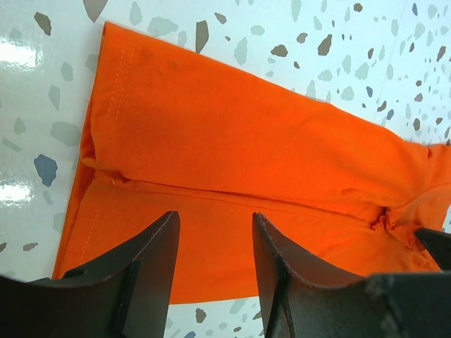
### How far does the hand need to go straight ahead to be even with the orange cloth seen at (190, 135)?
8.9 cm

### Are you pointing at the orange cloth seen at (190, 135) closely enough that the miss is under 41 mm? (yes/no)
Yes

